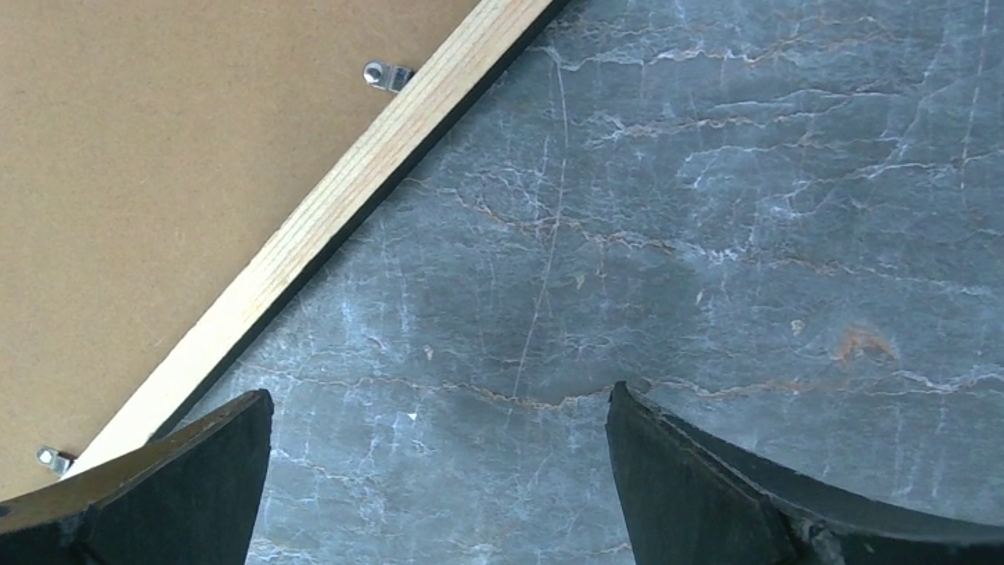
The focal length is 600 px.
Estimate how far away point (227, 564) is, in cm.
11.8
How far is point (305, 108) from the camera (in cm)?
20.2
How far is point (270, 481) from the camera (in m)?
0.230
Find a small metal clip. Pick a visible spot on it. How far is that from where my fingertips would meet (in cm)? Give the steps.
Where the fingertips would meet: pixel (437, 402), depth ~ 15.0 cm
Small metal clip: pixel (388, 76), depth ~ 19.6 cm
Ahead = object depth - fingertip depth = 19.6 - 15.0 = 4.6 cm
Right of the fingertips ~ -1.7 cm
Down from the fingertips ~ -10.1 cm
Straight-line distance = sqrt(ahead**2 + right**2 + down**2) = sqrt(4.6**2 + (-1.7)**2 + (-10.1)**2) = 11.2 cm
